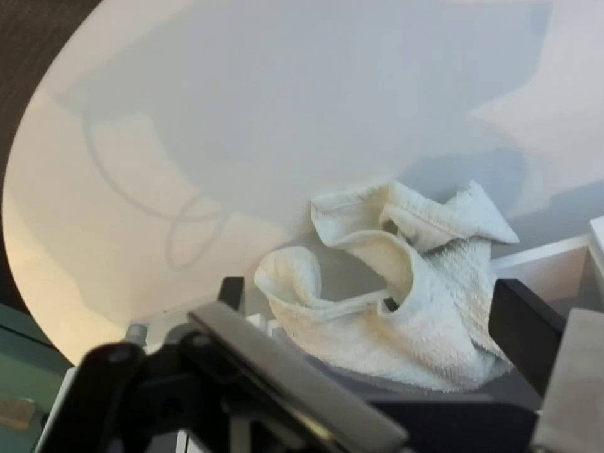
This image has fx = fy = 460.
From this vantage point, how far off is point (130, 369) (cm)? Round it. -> Around 10 centimetres.
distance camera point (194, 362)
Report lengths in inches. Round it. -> Around 4 inches.
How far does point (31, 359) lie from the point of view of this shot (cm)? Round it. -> Around 132 centimetres.
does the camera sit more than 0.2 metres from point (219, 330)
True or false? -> False.
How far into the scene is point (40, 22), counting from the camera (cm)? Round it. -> Around 93 centimetres.
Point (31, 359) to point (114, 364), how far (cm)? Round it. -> Around 148 centimetres.
